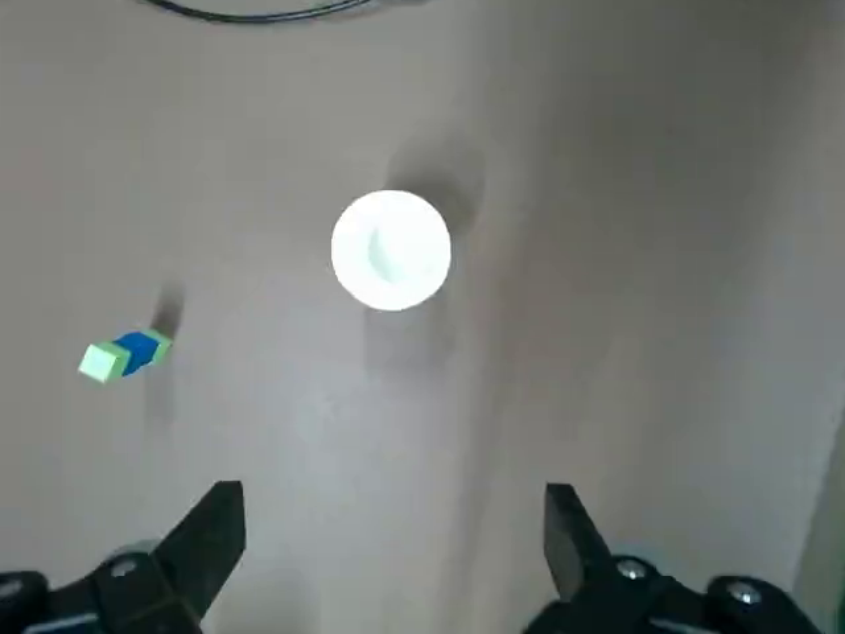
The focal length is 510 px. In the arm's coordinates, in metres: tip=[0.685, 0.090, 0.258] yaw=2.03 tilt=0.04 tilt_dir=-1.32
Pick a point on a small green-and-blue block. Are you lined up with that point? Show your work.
Small green-and-blue block: pixel (124, 357)
Where the gripper would land: (431, 347)
Offset right in the image ≈ -0.218 m
Offset up in the image ≈ 0.003 m
Image right, in the arm's axes = (cos(yaw), sin(yaw)) = (cos(2.03), sin(2.03)) = (-0.443, 0.896)
Image up, in the arm's axes = (-sin(yaw), cos(yaw)) = (-0.896, -0.443)
Move = offset right × image right + offset up × image up = -0.218 × (-0.443, 0.896) + 0.003 × (-0.896, -0.443) = (0.094, -0.197) m
New position = tip + move = (0.685, 0.090) + (0.094, -0.197) = (0.779, -0.107) m
Length of the move = √(0.094² + (-0.197)²) = 0.218 m
Lined up (within 0.02 m)? 0.218 ≥ 0.02, so no
